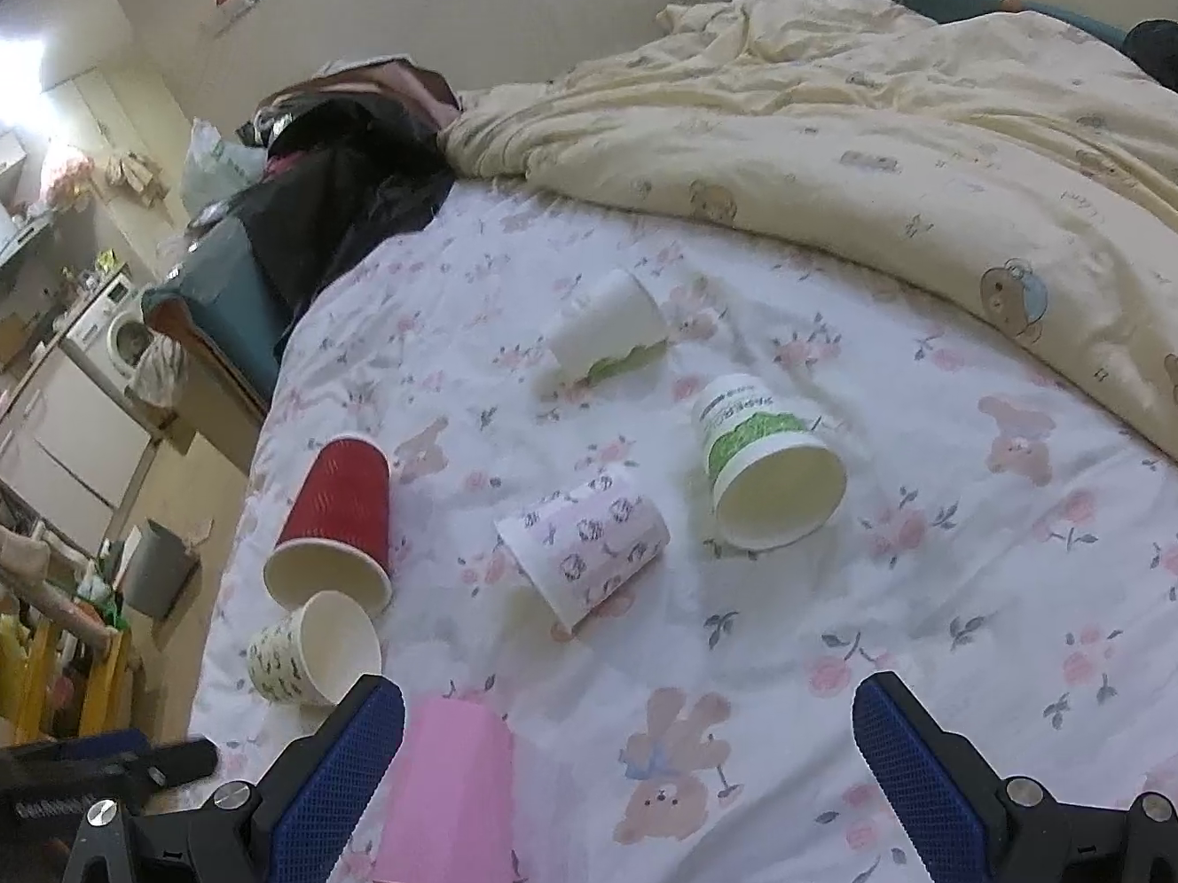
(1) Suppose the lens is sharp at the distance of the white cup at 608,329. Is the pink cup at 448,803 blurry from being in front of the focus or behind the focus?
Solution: in front of the focus
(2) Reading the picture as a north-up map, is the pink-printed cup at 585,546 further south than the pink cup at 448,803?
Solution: no
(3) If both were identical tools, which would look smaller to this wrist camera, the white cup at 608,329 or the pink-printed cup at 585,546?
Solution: the white cup
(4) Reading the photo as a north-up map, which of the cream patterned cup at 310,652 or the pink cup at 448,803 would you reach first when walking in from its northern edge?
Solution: the cream patterned cup
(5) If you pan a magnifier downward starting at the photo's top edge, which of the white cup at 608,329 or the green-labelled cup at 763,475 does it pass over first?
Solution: the white cup
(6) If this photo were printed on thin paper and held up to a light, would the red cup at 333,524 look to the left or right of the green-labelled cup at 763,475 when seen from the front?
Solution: left
